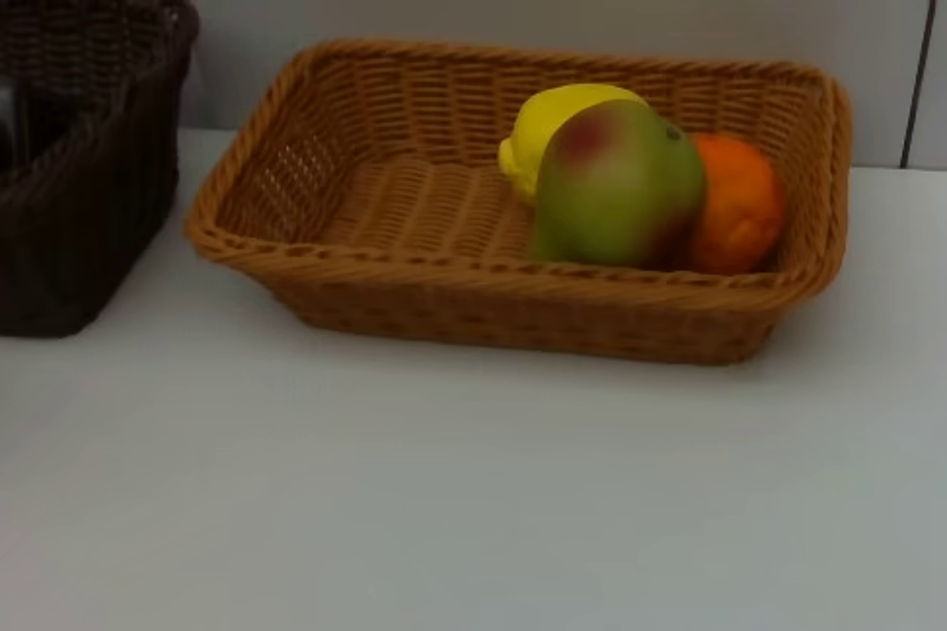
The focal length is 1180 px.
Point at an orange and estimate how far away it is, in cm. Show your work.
Position in the image: (731, 197)
Endpoints: (705, 202), (787, 210)
Span in the image = √((787 − 705)² + (210 − 202)²) = 82 px
Real span ≈ 4.2 cm
Distance = focal length × real span ÷ span in the image = 1180 × 4.2 ÷ 82 = 60.4 cm
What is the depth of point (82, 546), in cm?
50.2
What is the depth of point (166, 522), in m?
0.51
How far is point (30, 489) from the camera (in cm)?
52.4
